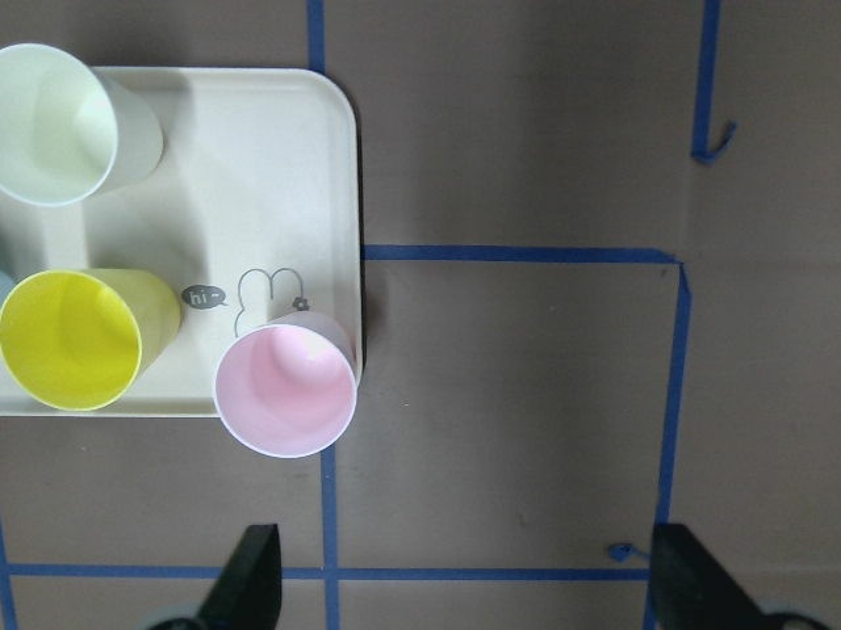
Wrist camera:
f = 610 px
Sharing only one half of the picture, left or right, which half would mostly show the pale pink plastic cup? left
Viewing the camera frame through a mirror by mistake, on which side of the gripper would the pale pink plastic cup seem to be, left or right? right
